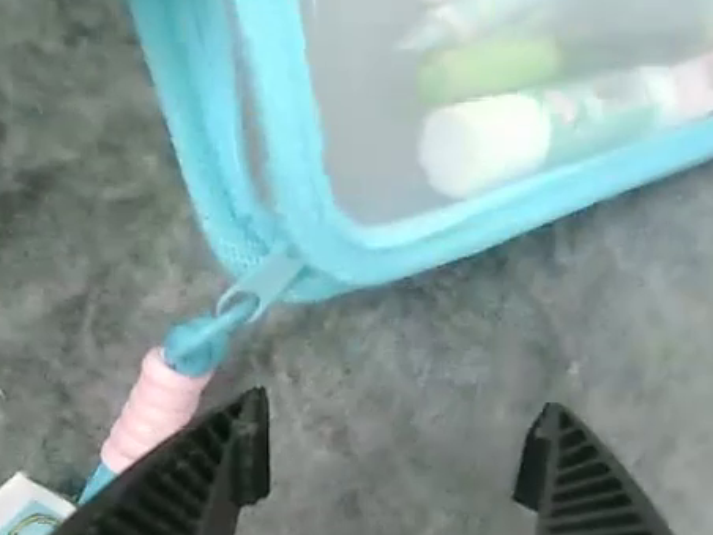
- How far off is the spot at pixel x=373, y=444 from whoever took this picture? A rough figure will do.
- The camera is 8 in from the spot at pixel x=373, y=444.
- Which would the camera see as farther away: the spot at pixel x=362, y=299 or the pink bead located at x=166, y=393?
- The spot at pixel x=362, y=299 is farther.
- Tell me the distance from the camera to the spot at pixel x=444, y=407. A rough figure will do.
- 8 in from the camera.
